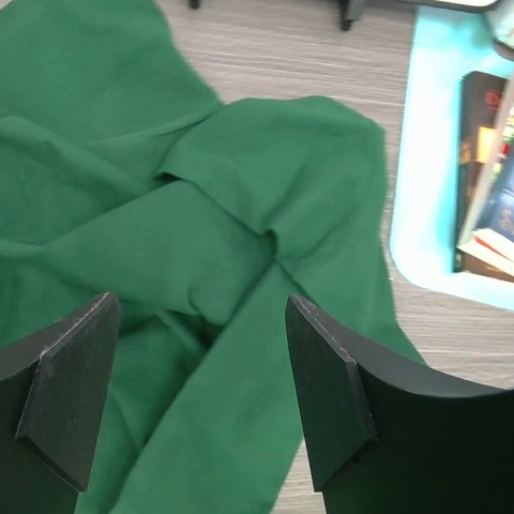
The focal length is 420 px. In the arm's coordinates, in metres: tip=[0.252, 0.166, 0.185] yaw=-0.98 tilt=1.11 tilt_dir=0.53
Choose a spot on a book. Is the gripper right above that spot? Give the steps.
Book: pixel (512, 225)
Going straight down, the gripper lands at: (177, 330)
Error right in the image: about 0.256 m
Error up in the image: about 0.081 m
Image right, in the arm's axes = (cos(yaw), sin(yaw)) = (cos(-0.98), sin(-0.98)) = (0.557, -0.830)
Image up, in the arm's axes = (-sin(yaw), cos(yaw)) = (0.830, 0.557)
Move = error right * image right + error up * image up = 0.256 * (0.557, -0.830) + 0.081 * (0.830, 0.557) = (0.210, -0.167) m
Goal = tip + move = (0.252, 0.166) + (0.210, -0.167) = (0.462, -0.001) m
Length of the move = sqrt(0.210^2 + (-0.167)^2) = 0.268 m
Lined up (within 0.02 m)? 0.268 >= 0.02, so no
